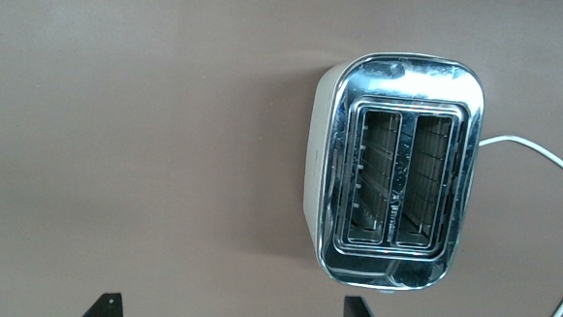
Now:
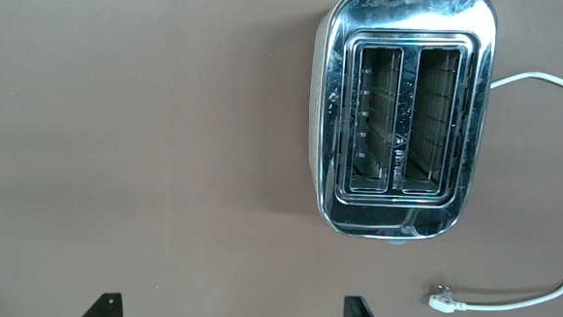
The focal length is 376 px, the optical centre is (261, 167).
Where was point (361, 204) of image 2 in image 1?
[358, 254]
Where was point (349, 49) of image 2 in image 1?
[353, 111]
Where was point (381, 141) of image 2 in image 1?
[375, 193]
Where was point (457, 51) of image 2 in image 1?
[449, 119]
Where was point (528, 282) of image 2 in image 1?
out of view
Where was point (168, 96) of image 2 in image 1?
[170, 136]
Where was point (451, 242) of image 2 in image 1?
[435, 292]
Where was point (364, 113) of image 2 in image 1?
[360, 166]
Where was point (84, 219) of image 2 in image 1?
[73, 253]
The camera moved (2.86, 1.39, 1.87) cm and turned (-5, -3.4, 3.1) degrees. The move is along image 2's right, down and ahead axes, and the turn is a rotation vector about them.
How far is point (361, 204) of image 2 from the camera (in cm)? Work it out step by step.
Match in image 1: (358, 254)
Lens distortion: small
Corrected for the turn = (358, 254) rotated by (5, 3.4, -3.1) degrees = (384, 215)
Disparity in x = 384 - 361 = 23 px
Pixels from centre = 384 - 261 = 123 px
Depth = (focal length * move right - pixels from centre * move ahead) / disparity = (376 * 2.86 - 123 * 1.87) / 23 = (1075.36 - 230.01) / 23 = 845.35 / 23 = 36.8 cm
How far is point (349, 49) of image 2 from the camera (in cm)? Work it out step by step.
Match in image 1: (353, 111)
Lens distortion: small
Corrected for the turn = (353, 111) rotated by (5, 3.4, -3.1) degrees = (375, 70)
Disparity in x = 375 - 349 = 26 px
Pixels from centre = 375 - 261 = 114 px
Depth = (focal length * move right - pixels from centre * move ahead) / disparity = (376 * 2.86 - 114 * 1.87) / 26 = (1075.36 - 213.18) / 26 = 862.18 / 26 = 33.2 cm
